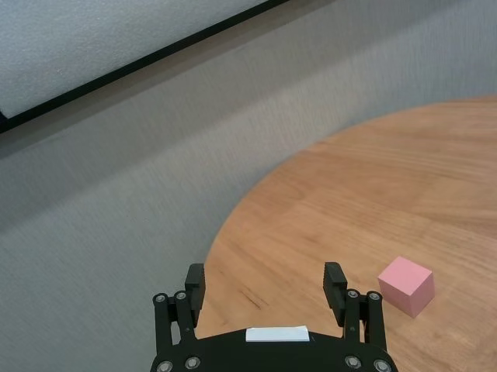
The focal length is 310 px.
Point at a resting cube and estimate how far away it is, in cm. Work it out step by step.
Position in the image: (406, 283)
Opposite edges: (384, 270), (430, 300)
Size in pixels = √((430 − 384)² + (300 − 270)²) = 55 px
Actual size ≈ 4.3 cm
Distance = focal length × actual size / size in pixels = 310 × 4.3 / 55 = 24.2 cm
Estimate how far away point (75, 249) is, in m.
0.48
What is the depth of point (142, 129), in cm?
45.4
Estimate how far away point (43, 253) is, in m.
0.47
